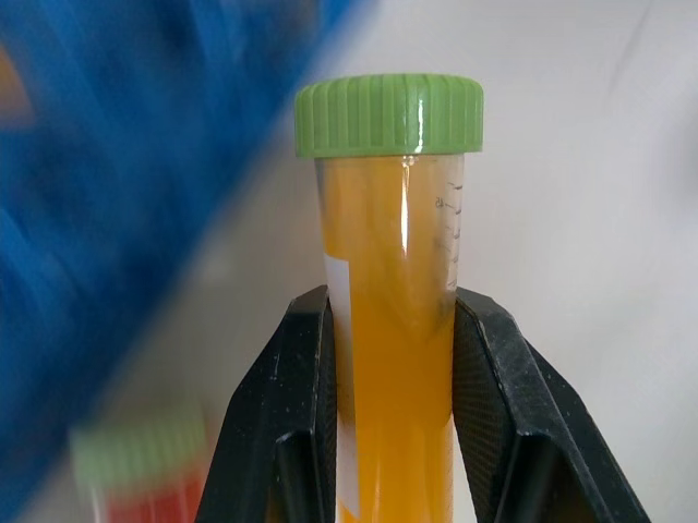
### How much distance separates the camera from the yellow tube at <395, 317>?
7.4 cm

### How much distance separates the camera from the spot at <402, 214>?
7.1 cm

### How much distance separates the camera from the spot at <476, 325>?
7.3 cm

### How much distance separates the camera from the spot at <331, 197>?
7.5 cm

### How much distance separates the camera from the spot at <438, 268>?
7.5 cm

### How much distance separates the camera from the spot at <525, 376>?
6.4 cm

